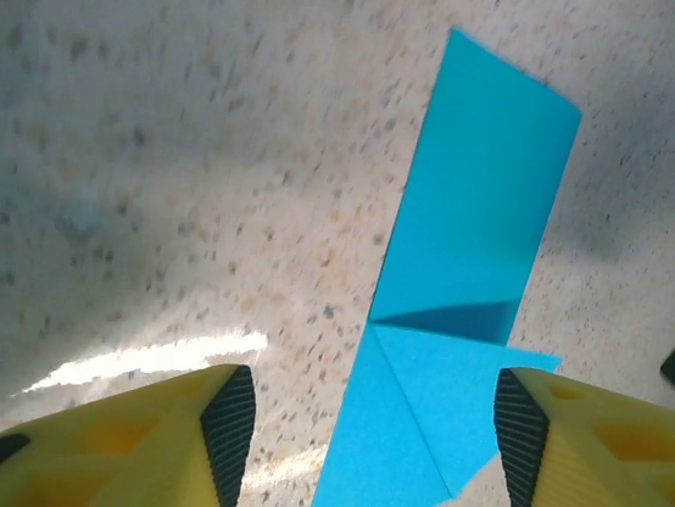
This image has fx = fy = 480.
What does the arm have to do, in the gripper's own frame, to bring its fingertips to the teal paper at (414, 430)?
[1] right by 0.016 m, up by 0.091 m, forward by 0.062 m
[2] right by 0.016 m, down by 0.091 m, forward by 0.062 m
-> [2]
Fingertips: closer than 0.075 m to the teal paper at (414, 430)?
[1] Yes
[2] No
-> [2]
